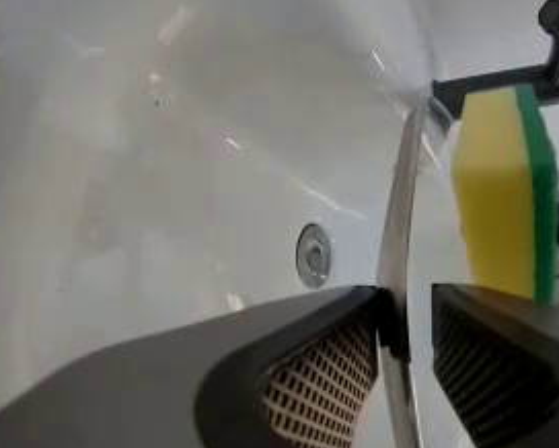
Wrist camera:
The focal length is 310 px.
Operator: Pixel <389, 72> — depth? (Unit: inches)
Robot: 6.8 in
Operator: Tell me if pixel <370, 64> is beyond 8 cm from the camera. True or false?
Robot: True
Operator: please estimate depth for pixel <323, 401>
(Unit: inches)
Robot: 3.5 in
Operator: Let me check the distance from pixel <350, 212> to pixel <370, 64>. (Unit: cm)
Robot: 20.5 cm
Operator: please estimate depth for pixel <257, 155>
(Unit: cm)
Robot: 22.6 cm
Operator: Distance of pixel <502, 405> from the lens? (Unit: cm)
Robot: 6.7 cm
